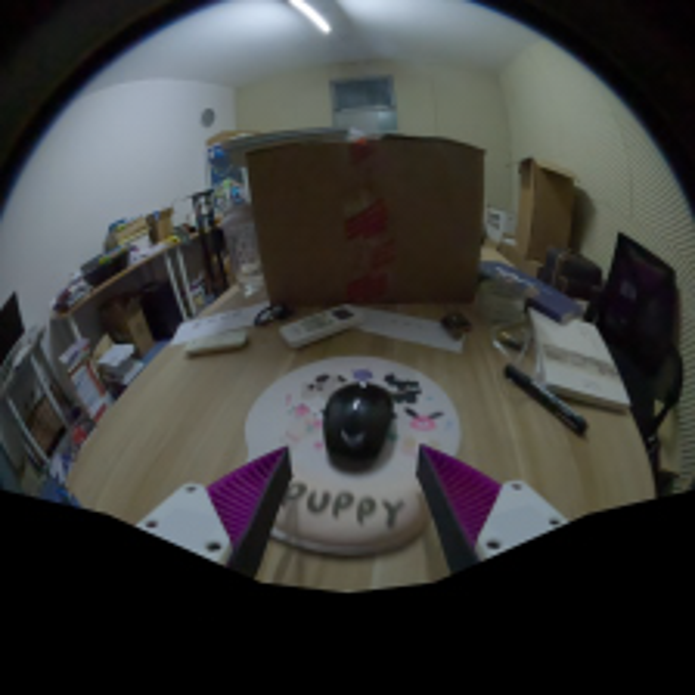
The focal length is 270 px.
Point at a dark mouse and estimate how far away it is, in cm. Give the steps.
Location: (358, 417)
Endpoints: (324, 420), (389, 420)
Apparent size = 389 - 324 = 65 px
Actual size ~ 6.1 cm
Distance = focal length * actual size / apparent size = 270 * 6.1 / 65 = 25.3 cm
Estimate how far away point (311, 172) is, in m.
0.390
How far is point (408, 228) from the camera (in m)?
0.438
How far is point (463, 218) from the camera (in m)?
0.418
